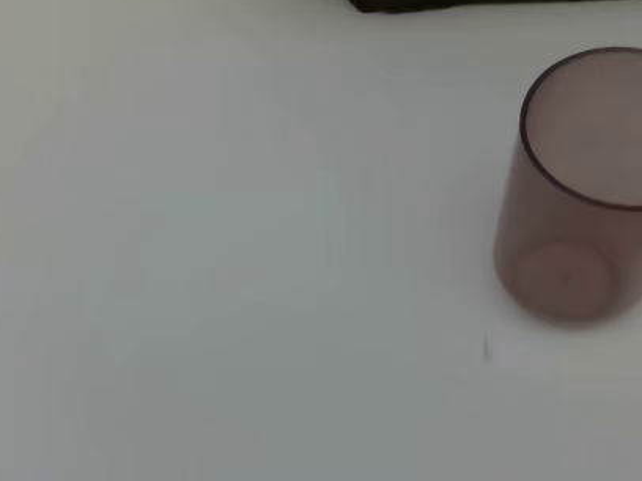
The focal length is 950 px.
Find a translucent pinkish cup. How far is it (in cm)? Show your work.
Position in the image: (616, 161)
Opposite edges: (585, 320), (638, 50)
Size in pixels = sqrt((638 - 585)^2 + (320 - 50)^2) = 275 px
Real size ≈ 10.2 cm
Distance from the camera = focal length * real size / size in pixels = 950 * 10.2 / 275 = 35.2 cm
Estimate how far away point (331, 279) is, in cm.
41.2
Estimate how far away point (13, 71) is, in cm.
48.2
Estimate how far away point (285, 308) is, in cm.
40.8
